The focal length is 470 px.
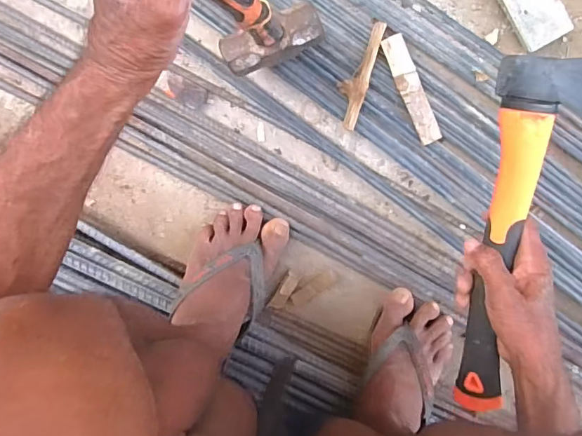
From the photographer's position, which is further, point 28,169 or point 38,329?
point 28,169

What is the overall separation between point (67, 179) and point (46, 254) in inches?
2.05

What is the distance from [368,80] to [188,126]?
0.23 meters

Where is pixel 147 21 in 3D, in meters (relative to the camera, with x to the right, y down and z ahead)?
(-0.084, -0.118, 0.283)

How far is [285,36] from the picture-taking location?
484mm

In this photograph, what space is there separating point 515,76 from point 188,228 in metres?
0.44

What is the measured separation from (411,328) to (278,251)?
0.19 m

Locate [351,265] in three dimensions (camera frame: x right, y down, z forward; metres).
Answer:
(0.081, 0.058, 0.620)

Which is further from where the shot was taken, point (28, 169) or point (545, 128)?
point (545, 128)

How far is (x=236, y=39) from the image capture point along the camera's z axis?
1.624 feet

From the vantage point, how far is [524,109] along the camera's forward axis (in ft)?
1.29

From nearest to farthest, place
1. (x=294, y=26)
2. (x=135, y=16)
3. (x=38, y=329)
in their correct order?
(x=38, y=329) < (x=135, y=16) < (x=294, y=26)

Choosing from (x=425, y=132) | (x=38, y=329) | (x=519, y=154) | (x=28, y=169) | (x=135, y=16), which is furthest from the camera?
(x=425, y=132)

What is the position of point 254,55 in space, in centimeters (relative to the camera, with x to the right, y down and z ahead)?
(-3.7, -17.4, 49.6)

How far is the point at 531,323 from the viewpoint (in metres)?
0.39

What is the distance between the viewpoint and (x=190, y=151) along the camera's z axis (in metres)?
0.60

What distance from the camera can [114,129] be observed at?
1.107 feet

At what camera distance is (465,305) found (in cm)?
45.8

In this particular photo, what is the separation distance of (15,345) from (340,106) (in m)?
0.46

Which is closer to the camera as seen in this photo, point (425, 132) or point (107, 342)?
point (107, 342)

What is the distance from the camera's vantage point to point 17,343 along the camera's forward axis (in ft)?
0.60

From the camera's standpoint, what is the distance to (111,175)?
2.119 ft

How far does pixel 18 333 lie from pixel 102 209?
497 mm
